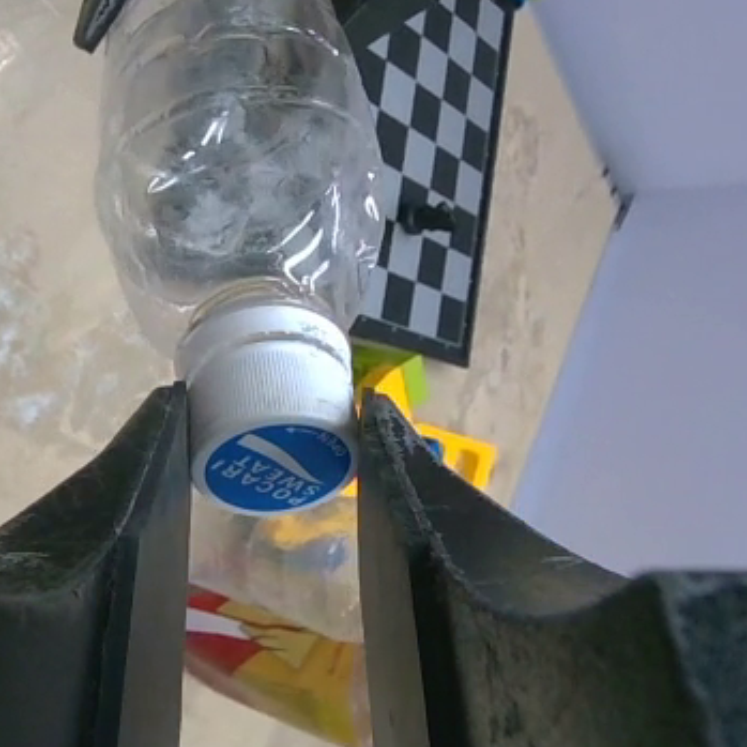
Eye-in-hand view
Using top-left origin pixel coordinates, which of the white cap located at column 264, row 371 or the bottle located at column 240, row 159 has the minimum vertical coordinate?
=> the bottle
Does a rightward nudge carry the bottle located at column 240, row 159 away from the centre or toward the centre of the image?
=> toward the centre
